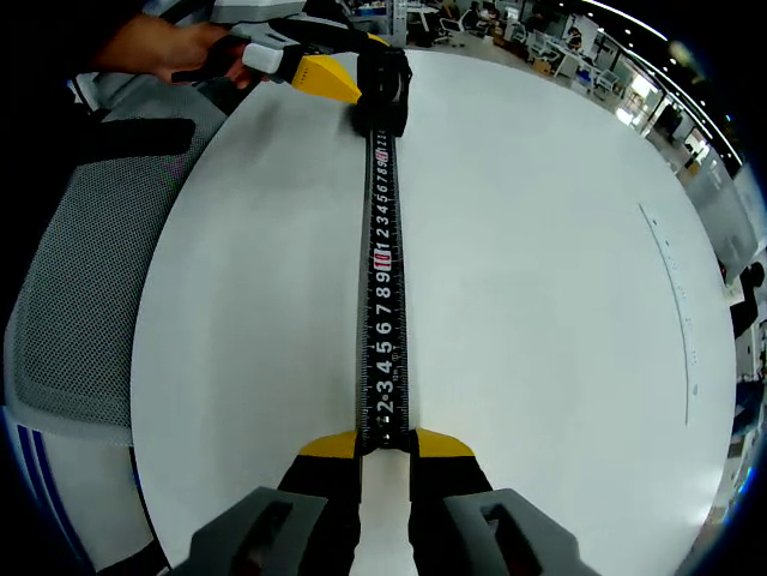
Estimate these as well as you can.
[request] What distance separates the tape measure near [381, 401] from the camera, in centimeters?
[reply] Maybe 11.0 centimeters.
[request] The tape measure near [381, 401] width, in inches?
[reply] About 0.9 inches.
